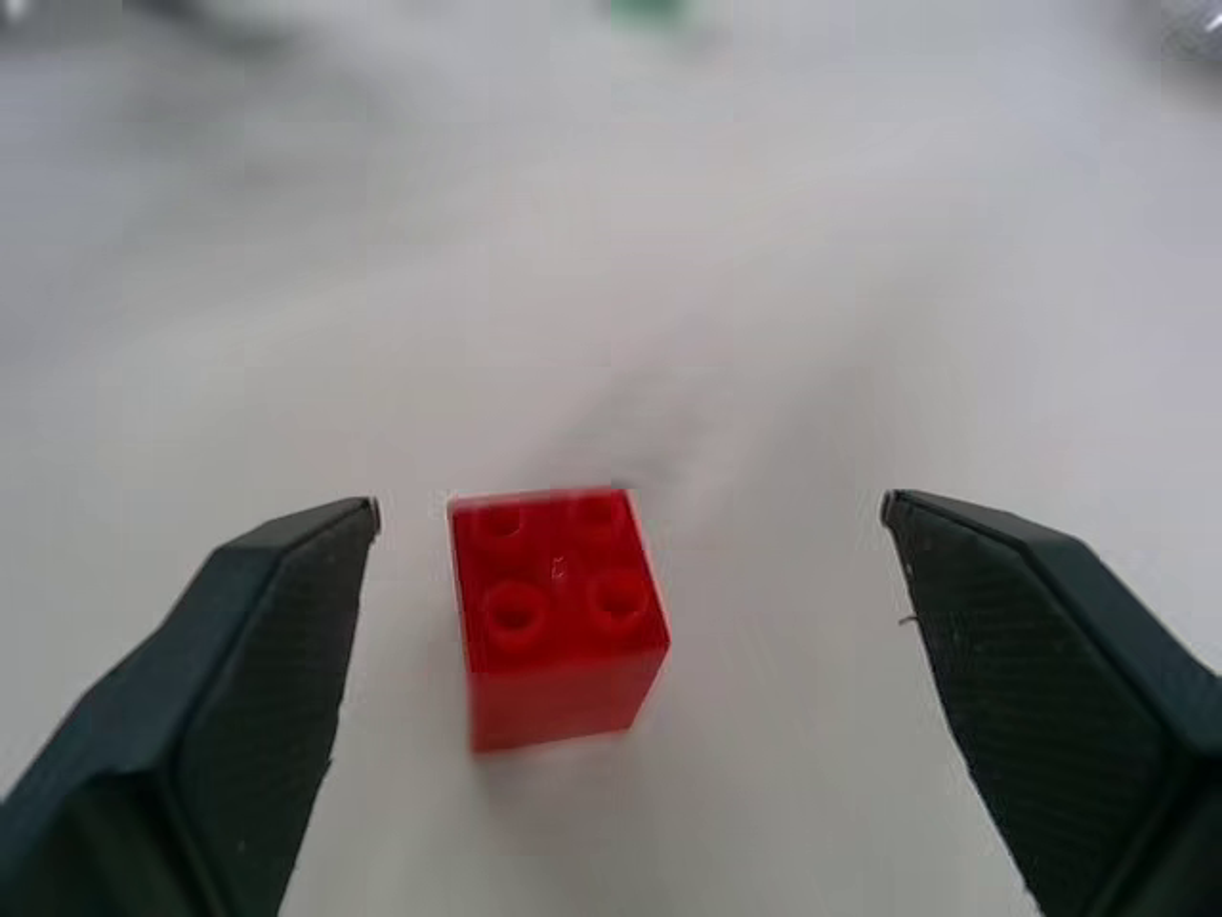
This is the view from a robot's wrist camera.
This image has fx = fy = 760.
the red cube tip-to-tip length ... 47 millimeters
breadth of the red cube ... 32 millimeters
